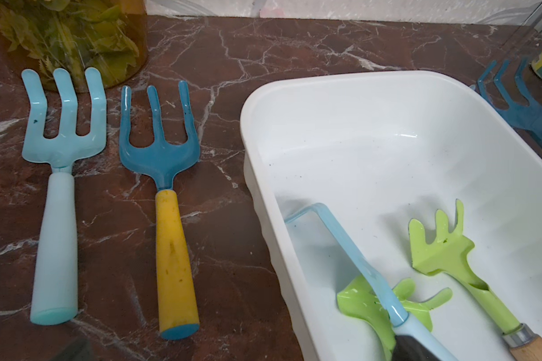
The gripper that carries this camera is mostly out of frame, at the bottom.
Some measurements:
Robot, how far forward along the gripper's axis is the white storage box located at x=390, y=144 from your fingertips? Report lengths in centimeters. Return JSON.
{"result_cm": 25.0}
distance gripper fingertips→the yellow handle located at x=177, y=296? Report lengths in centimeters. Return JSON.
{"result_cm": 10.9}
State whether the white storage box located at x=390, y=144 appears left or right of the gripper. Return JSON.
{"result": "right"}
